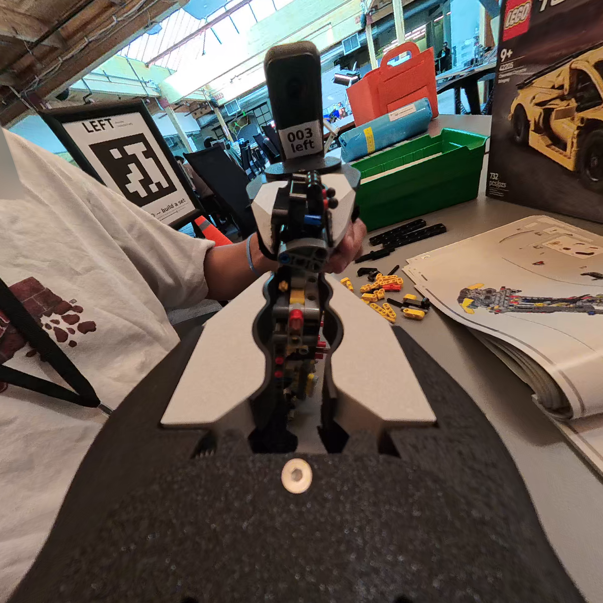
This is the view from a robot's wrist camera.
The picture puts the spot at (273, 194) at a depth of 7.6 inches.
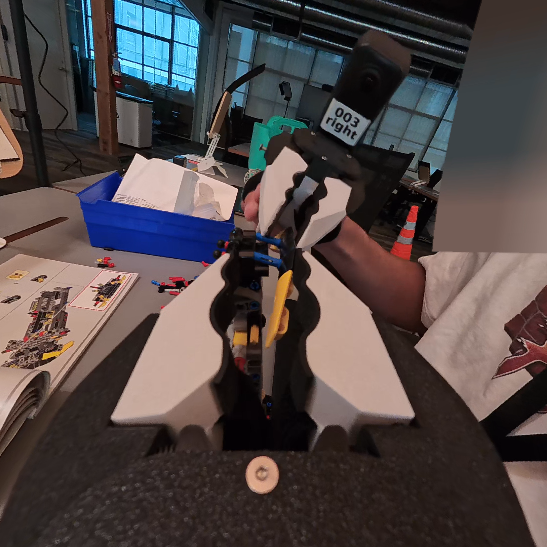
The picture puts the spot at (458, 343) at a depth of 11.2 inches.
